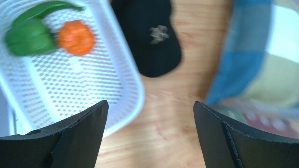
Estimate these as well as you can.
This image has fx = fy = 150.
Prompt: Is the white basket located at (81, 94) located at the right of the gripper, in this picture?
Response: no

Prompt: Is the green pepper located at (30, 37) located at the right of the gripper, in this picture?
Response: no

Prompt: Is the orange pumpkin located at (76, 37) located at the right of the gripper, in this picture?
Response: no

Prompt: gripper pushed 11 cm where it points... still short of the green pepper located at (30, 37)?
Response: yes

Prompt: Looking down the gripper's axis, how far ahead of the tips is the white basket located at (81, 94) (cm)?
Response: roughly 14.8 cm

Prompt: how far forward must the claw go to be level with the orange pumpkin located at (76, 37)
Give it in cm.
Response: roughly 21.4 cm

